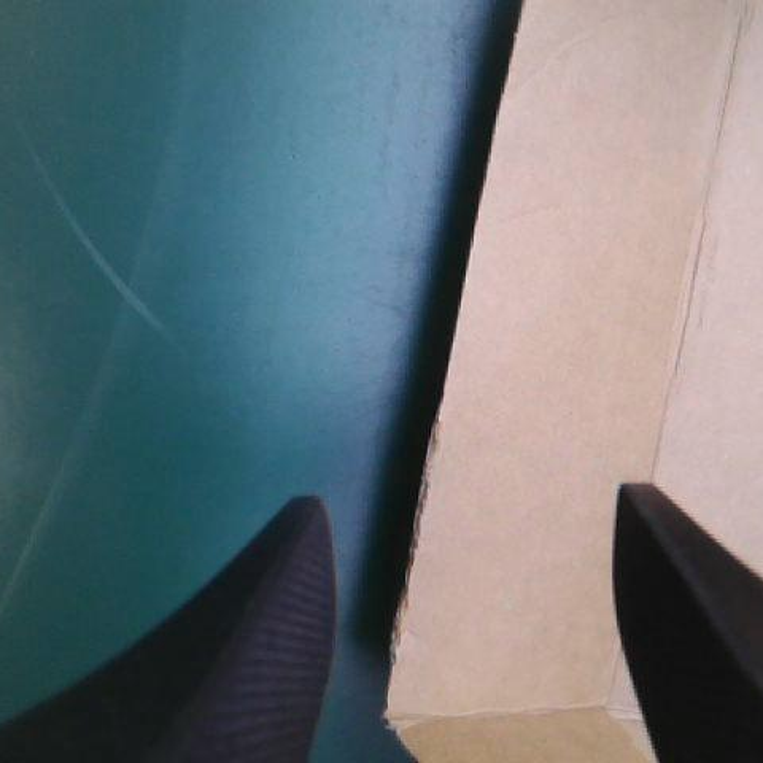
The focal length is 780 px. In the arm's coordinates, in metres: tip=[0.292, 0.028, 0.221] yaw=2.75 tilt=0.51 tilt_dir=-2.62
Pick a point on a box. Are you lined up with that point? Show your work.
Box: at (582, 399)
Spot straight below the gripper: (324, 454)
Gap right in the image ≈ 0.096 m
Gap up in the image ≈ 0.015 m
Image right, in the arm's axes = (cos(yaw), sin(yaw)) = (cos(2.75), sin(2.75)) = (-0.924, 0.382)
Image up, in the arm's axes = (-sin(yaw), cos(yaw)) = (-0.382, -0.924)
Move = gap right * image right + gap up * image up = 0.096 * (-0.924, 0.382) + 0.015 * (-0.382, -0.924) = (-0.094, 0.023) m
Target = tip + move = (0.292, 0.028) + (-0.094, 0.023) = (0.198, 0.051) m
Length of the move = sqrt((-0.094)^2 + 0.023^2) = 0.097 m
Lined up (within 0.02 m)? 0.097 >= 0.02, so no
